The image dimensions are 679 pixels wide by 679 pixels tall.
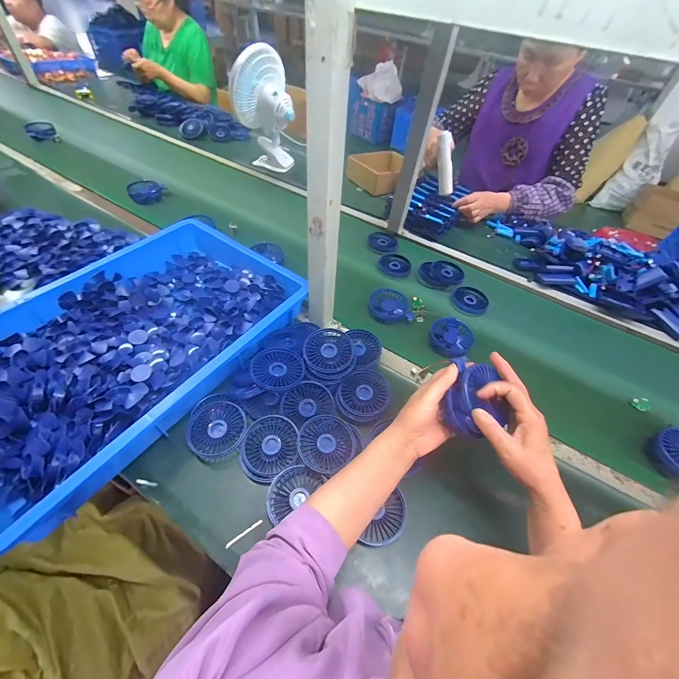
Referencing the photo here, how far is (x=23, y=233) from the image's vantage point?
0.72 meters

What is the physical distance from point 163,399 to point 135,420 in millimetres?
46

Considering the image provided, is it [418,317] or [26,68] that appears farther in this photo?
[26,68]

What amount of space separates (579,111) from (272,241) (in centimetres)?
89.1

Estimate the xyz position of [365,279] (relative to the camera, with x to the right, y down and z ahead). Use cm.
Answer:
(6.2, -14.4, 76.1)

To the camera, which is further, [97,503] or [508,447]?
[97,503]

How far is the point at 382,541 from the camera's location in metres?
0.43

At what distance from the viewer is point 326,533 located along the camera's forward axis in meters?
0.36

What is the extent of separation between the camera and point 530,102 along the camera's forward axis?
2.941ft

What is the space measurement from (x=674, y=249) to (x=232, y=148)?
1801 millimetres

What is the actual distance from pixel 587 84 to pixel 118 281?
1.23 metres

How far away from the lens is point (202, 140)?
1.17 metres

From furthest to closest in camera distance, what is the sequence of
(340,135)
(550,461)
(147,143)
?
(147,143) → (340,135) → (550,461)

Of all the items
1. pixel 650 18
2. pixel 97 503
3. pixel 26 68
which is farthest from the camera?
pixel 26 68

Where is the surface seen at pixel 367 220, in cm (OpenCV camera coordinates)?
(8.1, -34.9, 92.7)

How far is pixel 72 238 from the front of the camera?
71.3 cm

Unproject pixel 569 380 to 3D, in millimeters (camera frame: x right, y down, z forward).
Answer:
(459, 83, 629)

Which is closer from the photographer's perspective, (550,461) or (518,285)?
(550,461)

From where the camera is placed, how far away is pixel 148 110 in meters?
1.26

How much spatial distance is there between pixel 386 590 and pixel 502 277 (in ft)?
2.40

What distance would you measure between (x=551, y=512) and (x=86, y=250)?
947 millimetres

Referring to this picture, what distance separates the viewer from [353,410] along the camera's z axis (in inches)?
20.66

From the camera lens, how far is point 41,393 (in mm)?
455
